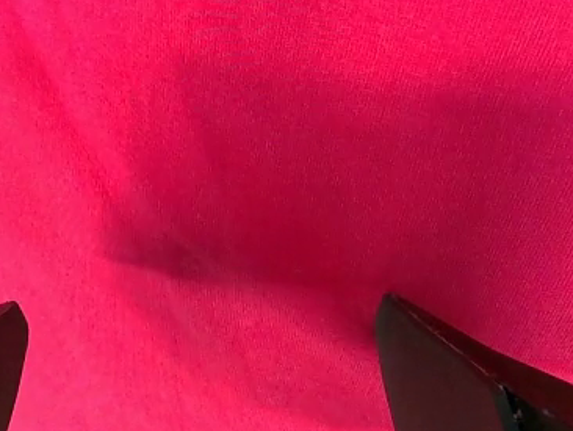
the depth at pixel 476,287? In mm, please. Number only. 138
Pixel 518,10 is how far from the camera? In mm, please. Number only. 108
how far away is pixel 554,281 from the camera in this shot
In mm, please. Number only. 133
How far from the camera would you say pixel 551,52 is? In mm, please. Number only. 111
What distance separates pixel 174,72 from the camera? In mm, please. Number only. 126
